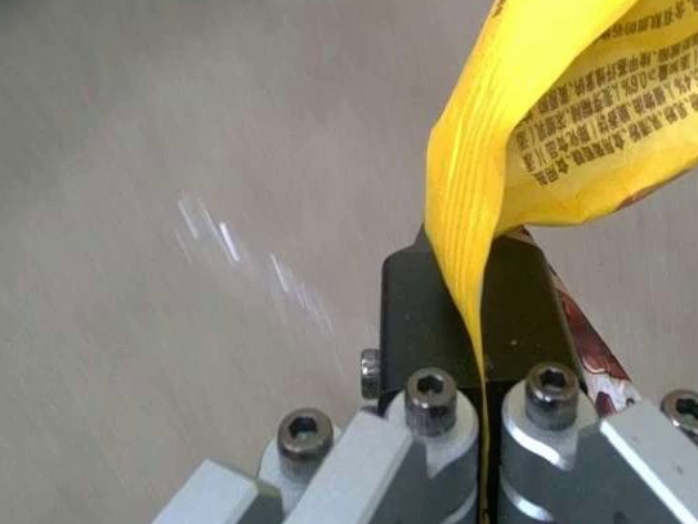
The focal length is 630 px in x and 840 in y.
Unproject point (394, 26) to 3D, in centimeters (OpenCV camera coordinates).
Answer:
(5.2, -19.6, 68.7)

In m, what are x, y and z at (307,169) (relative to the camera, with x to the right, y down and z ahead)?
(-0.037, -0.064, 0.579)

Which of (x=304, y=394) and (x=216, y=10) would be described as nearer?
(x=304, y=394)

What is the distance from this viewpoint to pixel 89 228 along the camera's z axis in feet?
1.85

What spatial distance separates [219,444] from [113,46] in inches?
15.77

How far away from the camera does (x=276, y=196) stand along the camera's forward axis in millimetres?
564

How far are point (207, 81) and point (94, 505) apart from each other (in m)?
0.35

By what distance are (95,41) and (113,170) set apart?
0.16m

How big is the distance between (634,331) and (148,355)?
0.36 meters

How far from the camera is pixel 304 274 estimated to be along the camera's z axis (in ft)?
1.67

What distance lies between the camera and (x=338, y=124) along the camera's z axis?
61.0 centimetres

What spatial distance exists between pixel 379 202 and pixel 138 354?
8.39 inches

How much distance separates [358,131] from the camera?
0.60 m

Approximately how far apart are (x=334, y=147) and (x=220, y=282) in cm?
15.0

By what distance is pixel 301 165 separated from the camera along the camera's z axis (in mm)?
582

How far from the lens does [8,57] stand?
26.92 inches

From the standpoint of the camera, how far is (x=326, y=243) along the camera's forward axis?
527 mm

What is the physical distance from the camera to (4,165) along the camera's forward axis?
0.60 meters

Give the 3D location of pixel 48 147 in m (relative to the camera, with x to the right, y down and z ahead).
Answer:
(-0.283, -0.082, 0.614)
